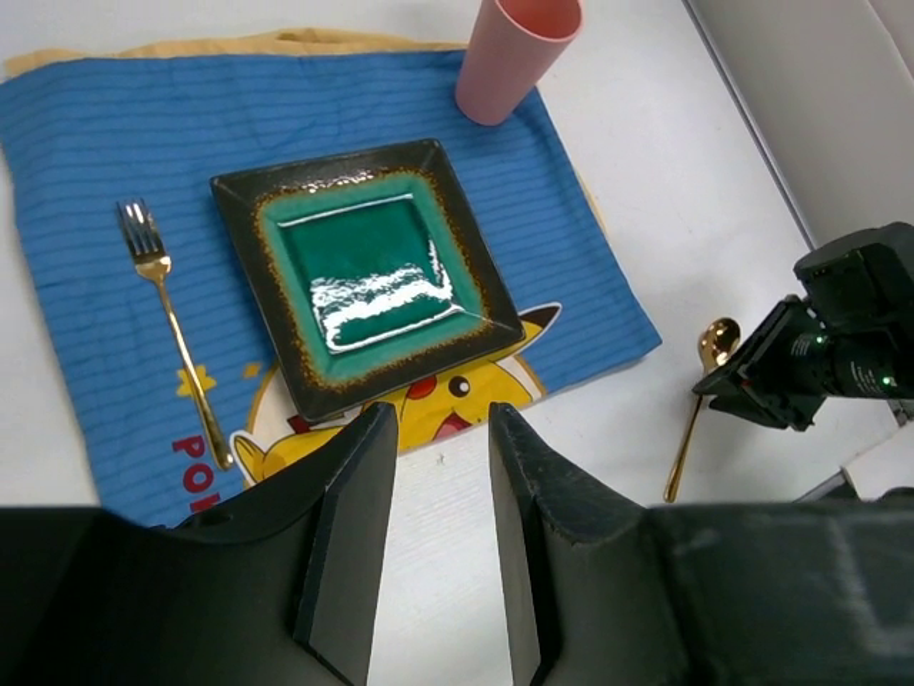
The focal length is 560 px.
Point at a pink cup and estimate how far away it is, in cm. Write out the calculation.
Position in the image: (521, 36)
Opposite edges: (470, 44), (548, 68)
Size in pixels = √((548 - 470)² + (68 - 44)²) = 82 px
Physical size ≈ 7.2 cm
Depth = focal length · physical size / size in pixels = 560 · 7.2 / 82 = 49.2 cm
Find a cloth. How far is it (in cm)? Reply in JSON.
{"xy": [100, 132], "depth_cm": 41.5}
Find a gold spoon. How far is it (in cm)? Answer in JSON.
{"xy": [719, 342], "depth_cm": 57.9}
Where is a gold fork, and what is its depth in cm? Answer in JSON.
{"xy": [137, 225], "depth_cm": 41.7}
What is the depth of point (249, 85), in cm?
47.0
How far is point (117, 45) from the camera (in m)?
0.456
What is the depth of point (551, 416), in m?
0.504
